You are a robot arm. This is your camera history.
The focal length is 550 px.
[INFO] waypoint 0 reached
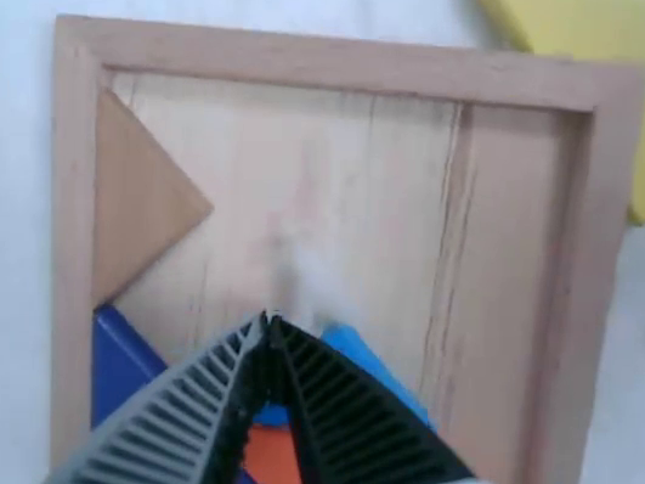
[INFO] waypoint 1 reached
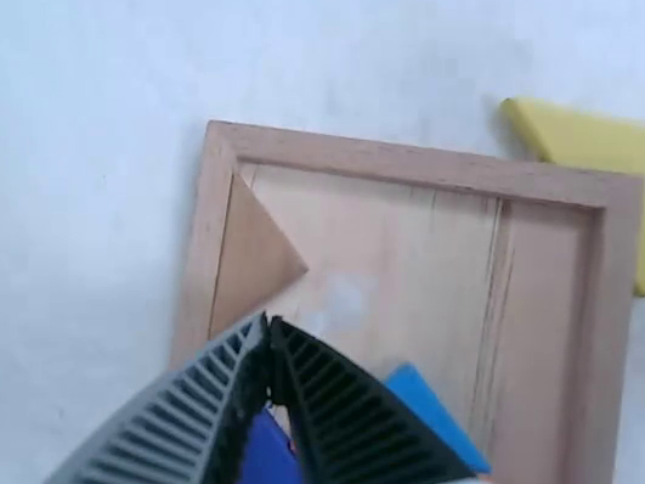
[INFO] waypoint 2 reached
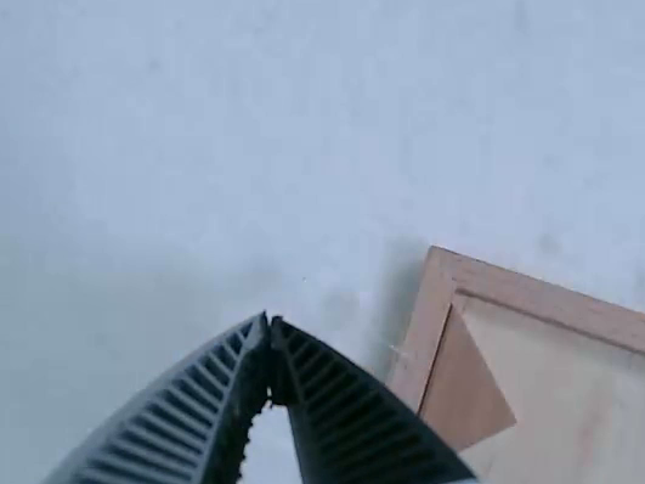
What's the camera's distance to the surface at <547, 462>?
roughly 15.7cm
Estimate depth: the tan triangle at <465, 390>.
roughly 16.1cm
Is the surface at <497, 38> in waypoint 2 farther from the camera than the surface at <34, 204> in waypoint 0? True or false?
true
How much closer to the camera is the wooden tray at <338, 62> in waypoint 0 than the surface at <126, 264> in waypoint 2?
4.4cm
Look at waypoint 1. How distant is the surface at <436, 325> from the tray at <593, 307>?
roughly 4.5cm
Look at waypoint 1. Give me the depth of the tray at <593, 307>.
roughly 16.3cm
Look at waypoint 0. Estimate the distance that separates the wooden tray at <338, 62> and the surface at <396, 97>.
roughly 1.6cm
